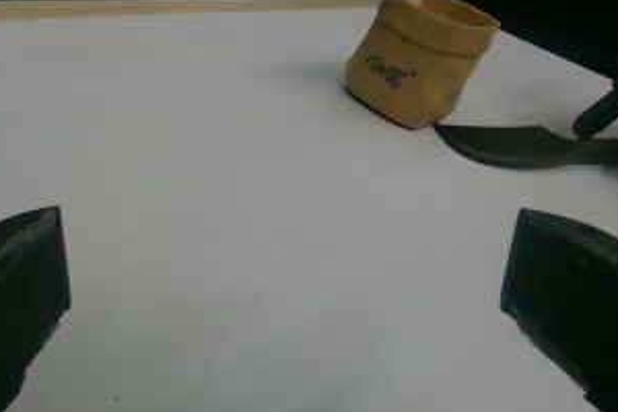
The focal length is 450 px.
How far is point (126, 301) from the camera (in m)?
0.166
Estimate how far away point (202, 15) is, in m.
0.414
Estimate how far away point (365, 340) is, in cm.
17.5
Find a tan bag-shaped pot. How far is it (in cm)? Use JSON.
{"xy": [425, 44], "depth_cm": 28.5}
